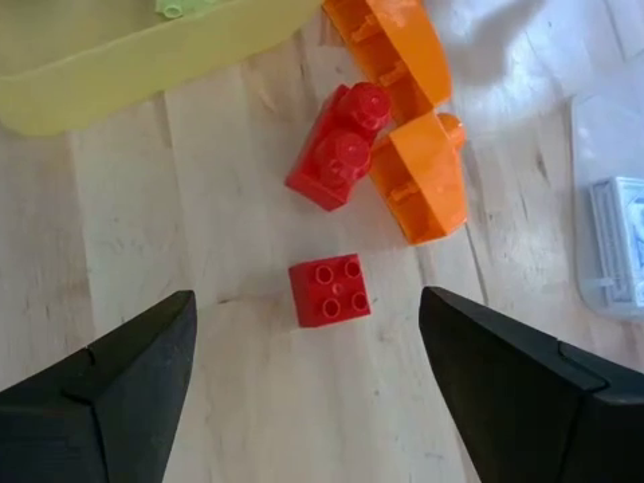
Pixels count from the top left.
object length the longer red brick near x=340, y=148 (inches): 3
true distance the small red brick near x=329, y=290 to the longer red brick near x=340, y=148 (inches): 3
